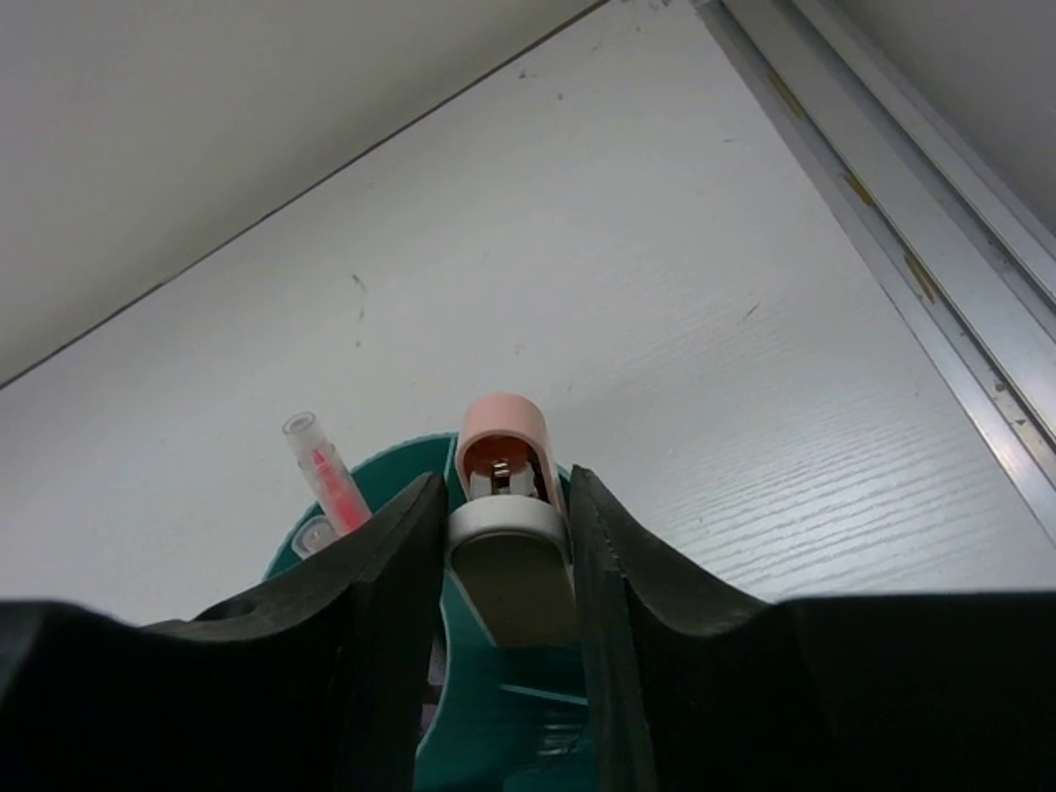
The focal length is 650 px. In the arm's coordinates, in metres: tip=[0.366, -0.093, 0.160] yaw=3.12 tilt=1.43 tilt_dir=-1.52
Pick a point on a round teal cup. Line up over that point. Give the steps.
Round teal cup: at (507, 730)
Going straight down, the gripper lands at: (508, 484)
Gap right in the picture ≈ -0.031 m
Gap up in the picture ≈ -0.047 m
Picture right, in the arm's axes = (cos(yaw), sin(yaw)) = (cos(3.12), sin(3.12)) = (-1.000, 0.022)
Picture up, in the arm's axes = (-sin(yaw), cos(yaw)) = (-0.022, -1.000)
Move = gap right × picture right + gap up × picture up = -0.031 × (-1.000, 0.022) + (-0.047) × (-0.022, -1.000) = (0.032, 0.046) m
Target = tip + move = (0.366, -0.093) + (0.032, 0.046) = (0.398, -0.047) m
Length of the move = √(0.032² + 0.046²) = 0.056 m
Lined up before the move (within 0.02 m)? 0.056 ≥ 0.02, so no
